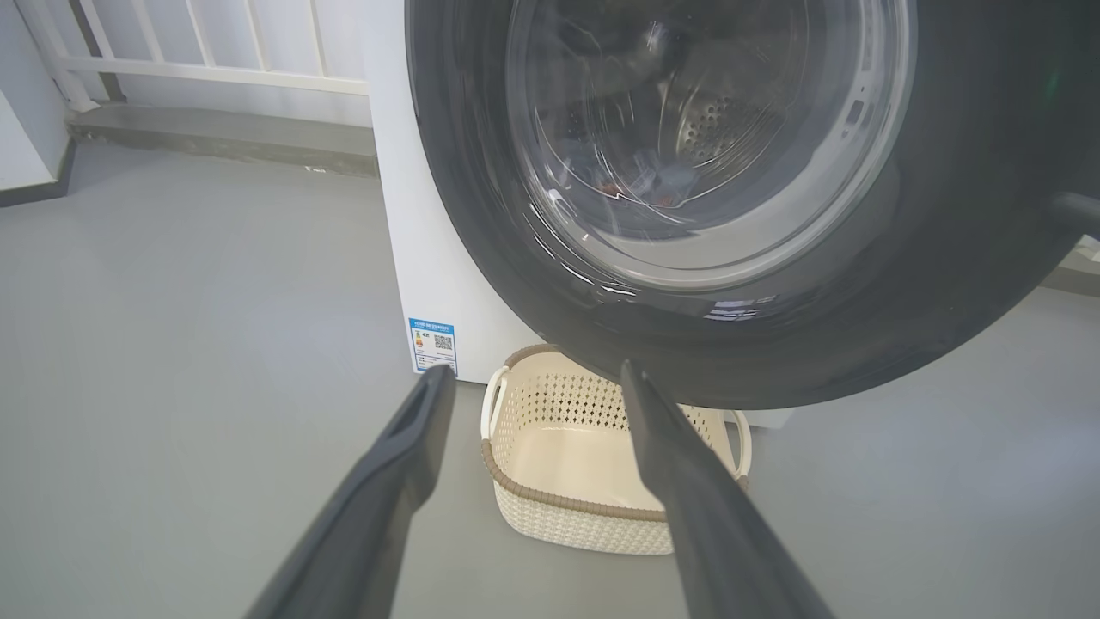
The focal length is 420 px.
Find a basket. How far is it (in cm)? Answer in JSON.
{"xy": [544, 435], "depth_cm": 59.5}
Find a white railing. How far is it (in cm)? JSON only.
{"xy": [143, 65], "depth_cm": 114.7}
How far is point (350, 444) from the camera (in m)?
0.55
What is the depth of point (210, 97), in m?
1.30
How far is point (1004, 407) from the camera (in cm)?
70.2
